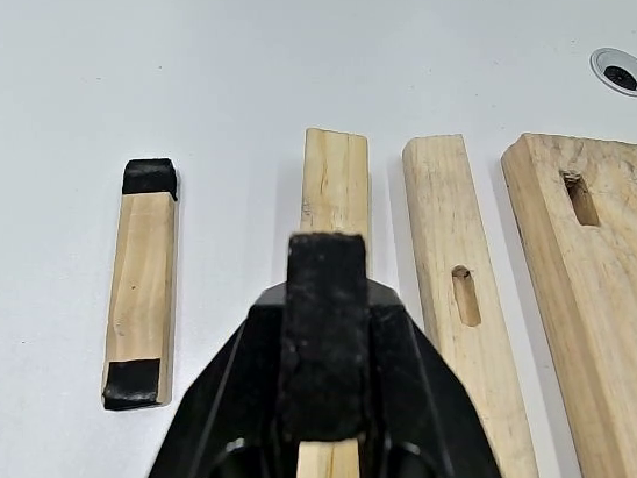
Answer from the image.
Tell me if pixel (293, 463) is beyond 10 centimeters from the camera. No.
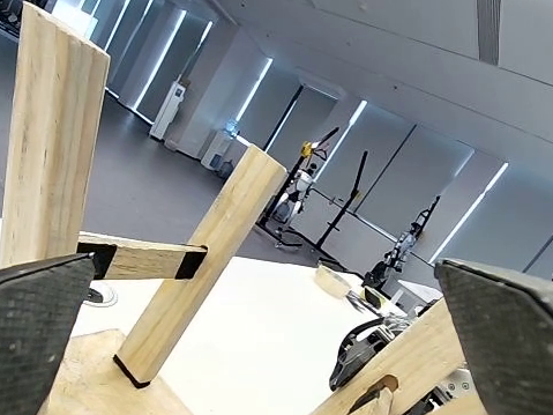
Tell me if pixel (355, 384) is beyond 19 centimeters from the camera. Yes.
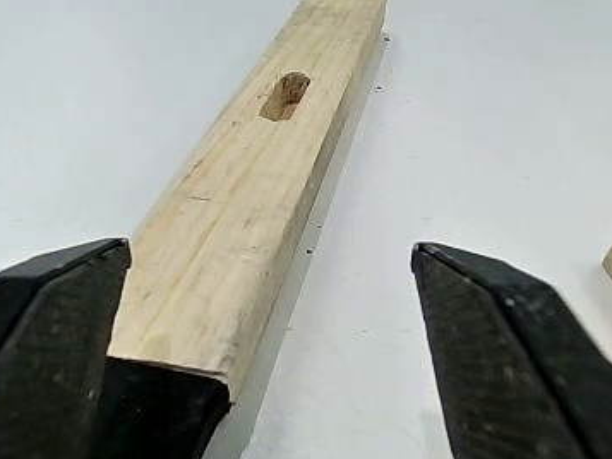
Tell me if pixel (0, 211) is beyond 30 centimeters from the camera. No.
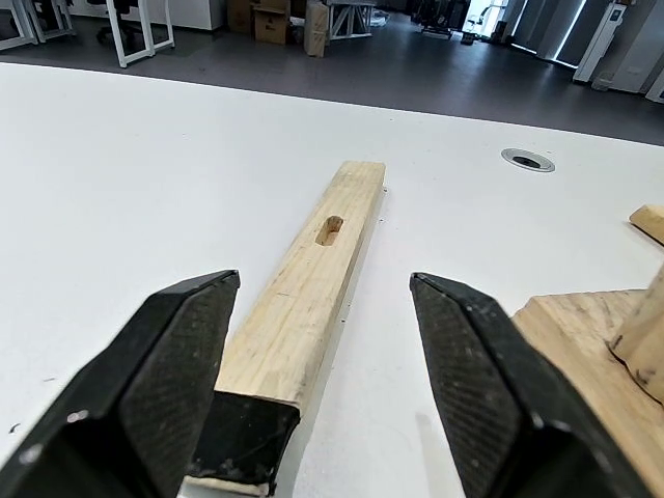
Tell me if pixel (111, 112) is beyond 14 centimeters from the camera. Yes.
